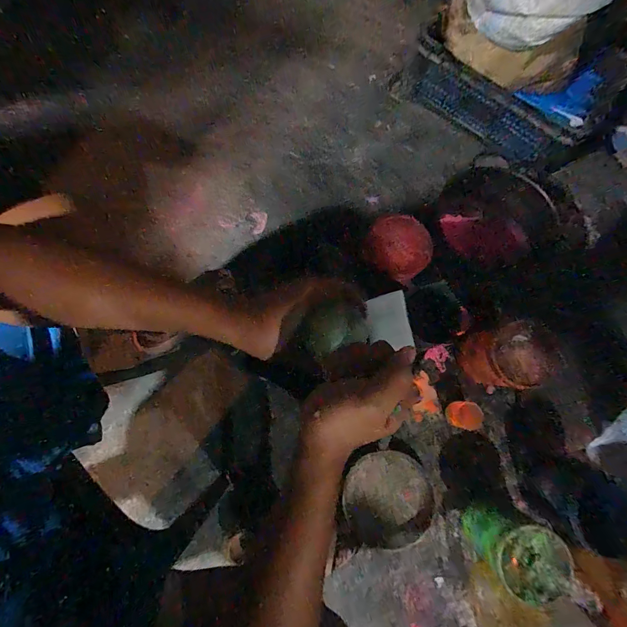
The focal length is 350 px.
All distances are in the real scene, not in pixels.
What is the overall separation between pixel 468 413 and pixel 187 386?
66.5 cm

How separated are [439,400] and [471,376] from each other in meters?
0.091

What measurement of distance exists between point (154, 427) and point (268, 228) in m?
0.570

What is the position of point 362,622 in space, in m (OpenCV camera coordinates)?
(0.101, 0.637, 0.727)

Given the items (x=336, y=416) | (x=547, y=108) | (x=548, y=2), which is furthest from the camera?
(x=547, y=108)

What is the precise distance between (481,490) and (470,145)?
902 millimetres

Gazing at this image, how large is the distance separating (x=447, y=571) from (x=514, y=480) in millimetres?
242

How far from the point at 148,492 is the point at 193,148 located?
815mm

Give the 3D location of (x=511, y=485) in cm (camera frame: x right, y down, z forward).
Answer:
(42.6, 37.0, 76.1)

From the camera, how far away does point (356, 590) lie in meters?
0.739

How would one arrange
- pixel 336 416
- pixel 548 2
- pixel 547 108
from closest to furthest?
1. pixel 336 416
2. pixel 548 2
3. pixel 547 108

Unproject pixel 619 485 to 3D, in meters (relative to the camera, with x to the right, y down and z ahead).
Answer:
(0.698, 0.392, 0.804)

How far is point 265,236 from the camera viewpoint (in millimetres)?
930

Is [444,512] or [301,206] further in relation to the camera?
[301,206]

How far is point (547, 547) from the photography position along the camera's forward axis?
62.7cm

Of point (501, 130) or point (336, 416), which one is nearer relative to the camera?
point (336, 416)

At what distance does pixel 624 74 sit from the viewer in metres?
0.964

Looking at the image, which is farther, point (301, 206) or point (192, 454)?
point (301, 206)

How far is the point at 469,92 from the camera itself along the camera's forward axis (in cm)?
94.7

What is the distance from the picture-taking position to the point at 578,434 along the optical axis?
2.745ft

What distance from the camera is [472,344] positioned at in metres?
0.820

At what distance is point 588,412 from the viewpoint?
2.781 feet

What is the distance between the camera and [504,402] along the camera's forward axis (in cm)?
81.0
